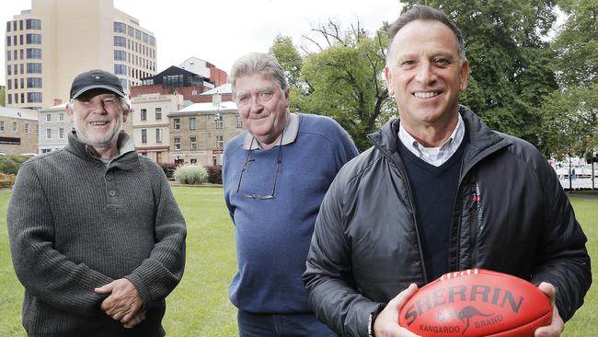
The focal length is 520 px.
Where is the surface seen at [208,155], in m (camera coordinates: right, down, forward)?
(-10.91, -1.61, 63.06)

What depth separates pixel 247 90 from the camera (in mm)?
3400

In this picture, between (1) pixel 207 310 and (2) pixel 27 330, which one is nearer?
(2) pixel 27 330

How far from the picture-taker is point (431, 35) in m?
2.24

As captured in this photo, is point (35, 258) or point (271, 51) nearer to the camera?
point (35, 258)

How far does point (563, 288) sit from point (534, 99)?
3384 cm

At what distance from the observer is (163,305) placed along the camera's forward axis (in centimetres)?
348

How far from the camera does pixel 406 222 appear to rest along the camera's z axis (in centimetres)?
214

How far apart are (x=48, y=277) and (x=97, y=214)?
0.45 meters

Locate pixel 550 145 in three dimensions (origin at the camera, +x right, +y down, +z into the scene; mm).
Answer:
(15467, -1386, 32188)

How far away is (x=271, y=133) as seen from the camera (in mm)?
3387

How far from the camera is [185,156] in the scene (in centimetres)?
6381

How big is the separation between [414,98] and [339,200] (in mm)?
557

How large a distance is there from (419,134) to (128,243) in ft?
6.41

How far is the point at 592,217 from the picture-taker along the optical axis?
60.7 ft

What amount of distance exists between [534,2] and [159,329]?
38.4 metres

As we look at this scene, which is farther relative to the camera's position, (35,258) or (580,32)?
(580,32)

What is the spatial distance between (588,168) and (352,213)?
203ft

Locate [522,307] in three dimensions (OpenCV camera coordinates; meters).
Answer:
(0.80, 0.50, 1.88)

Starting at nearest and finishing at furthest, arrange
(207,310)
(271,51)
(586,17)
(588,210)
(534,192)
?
(534,192)
(207,310)
(588,210)
(586,17)
(271,51)

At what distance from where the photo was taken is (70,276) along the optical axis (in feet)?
9.72

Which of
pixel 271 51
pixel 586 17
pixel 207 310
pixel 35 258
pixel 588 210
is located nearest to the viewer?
pixel 35 258

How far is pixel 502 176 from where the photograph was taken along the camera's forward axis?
215 cm
